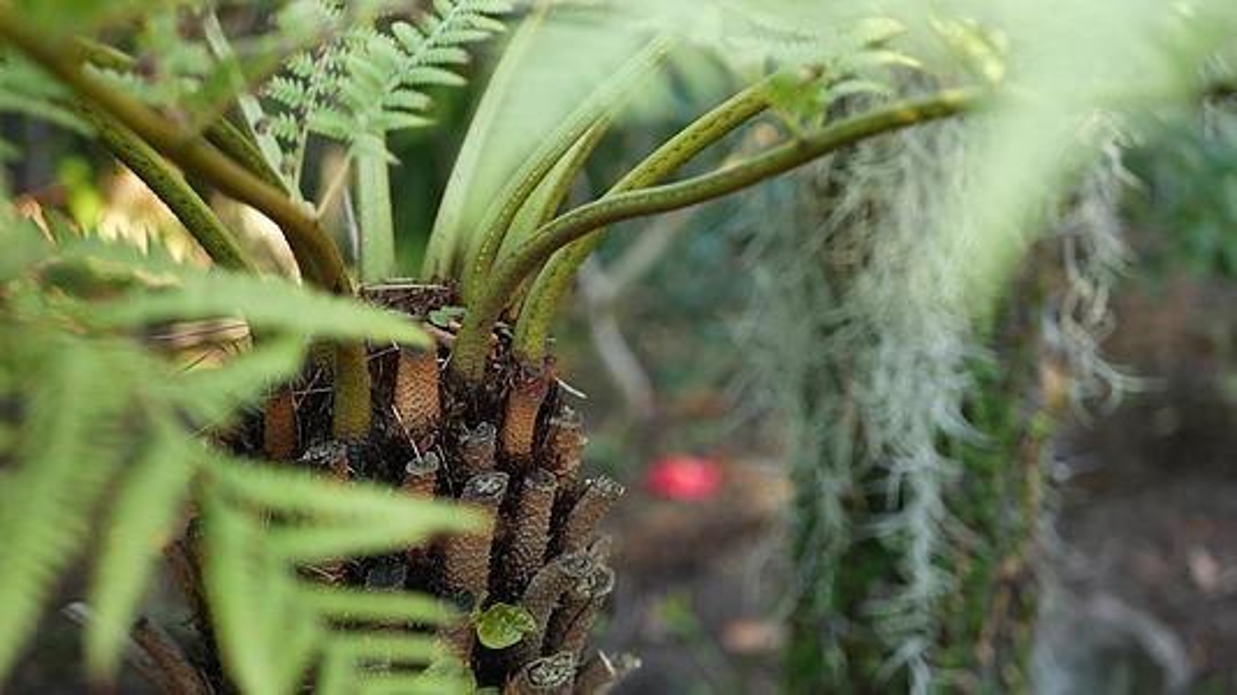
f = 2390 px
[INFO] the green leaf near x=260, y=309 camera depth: 0.767 meters
